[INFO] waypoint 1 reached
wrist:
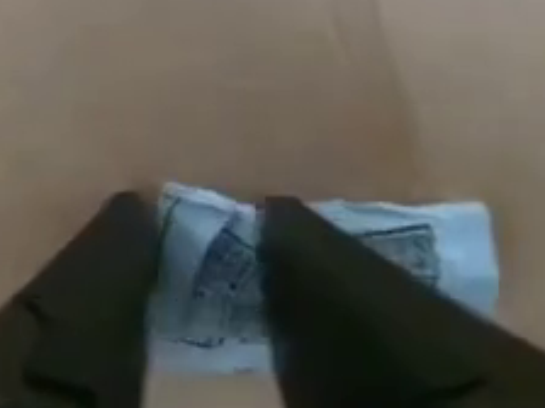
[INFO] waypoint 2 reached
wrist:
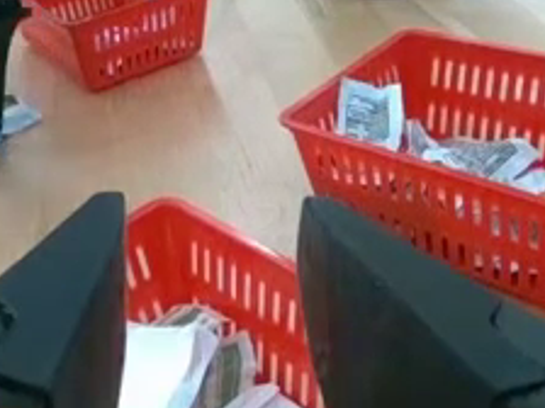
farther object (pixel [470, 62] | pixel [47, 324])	Pixel [470, 62].
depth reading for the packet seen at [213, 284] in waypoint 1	10 centimeters.
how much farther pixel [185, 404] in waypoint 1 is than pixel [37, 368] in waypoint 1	4 centimeters.
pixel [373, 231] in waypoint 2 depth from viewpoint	10 centimeters.
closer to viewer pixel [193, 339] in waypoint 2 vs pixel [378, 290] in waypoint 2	Pixel [378, 290] in waypoint 2.
